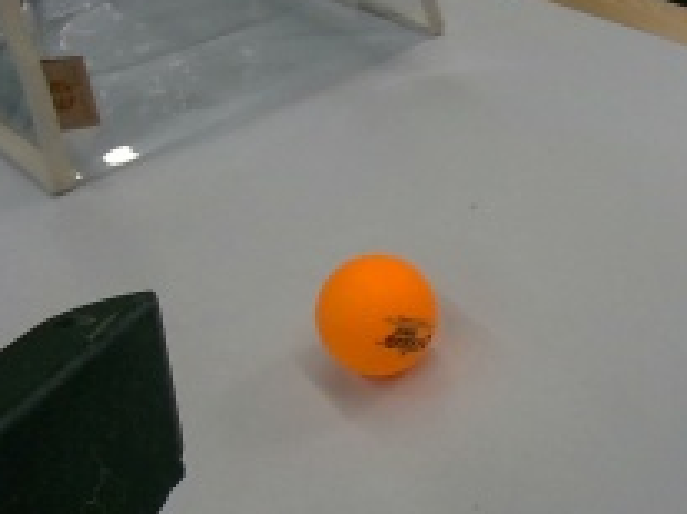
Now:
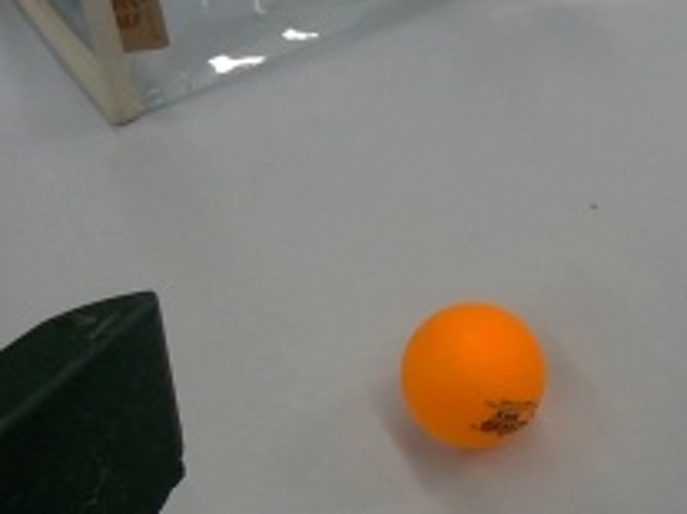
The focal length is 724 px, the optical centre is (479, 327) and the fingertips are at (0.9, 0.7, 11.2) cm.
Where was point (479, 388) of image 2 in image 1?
[380, 308]
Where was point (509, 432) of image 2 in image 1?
[410, 350]
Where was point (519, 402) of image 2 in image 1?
[415, 320]
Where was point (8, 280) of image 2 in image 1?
out of view
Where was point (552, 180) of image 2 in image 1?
[437, 193]
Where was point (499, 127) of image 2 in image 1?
[390, 162]
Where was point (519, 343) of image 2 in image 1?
[411, 278]
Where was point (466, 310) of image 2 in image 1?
[364, 259]
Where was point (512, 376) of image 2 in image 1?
[407, 300]
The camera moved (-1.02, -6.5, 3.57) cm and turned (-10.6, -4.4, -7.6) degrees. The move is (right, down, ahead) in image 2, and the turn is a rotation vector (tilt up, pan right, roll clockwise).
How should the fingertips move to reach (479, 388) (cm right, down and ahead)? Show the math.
Same point in image 1: (380, 308)
Lens distortion: small
Without the rotation = (380, 308) rotated by (10.6, 4.4, 7.6) degrees = (447, 163)
Parallax in y = 163 - 388 = -225 px
Pixels from centre = 163 - 327 = -164 px
Depth = (focal length * move down - pixels from centre * move ahead) / parallax = (724 * (-6.5) - (-164) * 3.57) / (-225) = (-4706 - (-585.48)) / (-225) = -4120.52 / (-225) = 18.3 cm
Right of the camera = (x - centre x) * depth / focal length = (479 - 479) * 18.3 / 724 = 0.0 cm
Down from the camera = (y - centre y) * depth / focal length = (388 - 327) * 18.3 / 724 = 1.5 cm
From the fingertips = (right, down, depth) - fingertips = (0.0, 1.5, 18.3) - (0.9, 0.7, 11.2) = (-0.9, 0.8, 7.1) cm
Between the fingers? no
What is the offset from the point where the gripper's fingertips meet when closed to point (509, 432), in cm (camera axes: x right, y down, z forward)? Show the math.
Same point in image 1: (410, 350)
Lens distortion: small
Without the rotation = (410, 350) rotated by (10.6, 4.4, 7.6) degrees = (472, 210)
Parallax in y = 210 - 432 = -222 px
Pixels from centre = 210 - 327 = -117 px
Depth = (focal length * move down - pixels from centre * move ahead) / parallax = (724 * (-6.5) - (-117) * 3.57) / (-222) = (-4706 - (-417.69)) / (-222) = -4288.31 / (-222) = 19.3 cm
Right of the camera = (x - centre x) * depth / focal length = (509 - 479) * 19.3 / 724 = 0.8 cm
Down from the camera = (y - centre y) * depth / focal length = (432 - 327) * 19.3 / 724 = 2.8 cm
From the fingertips = (right, down, depth) - fingertips = (0.8, 2.8, 19.3) - (0.9, 0.7, 11.2) = (-0.1, 2.1, 8.1) cm
Between the fingers? no
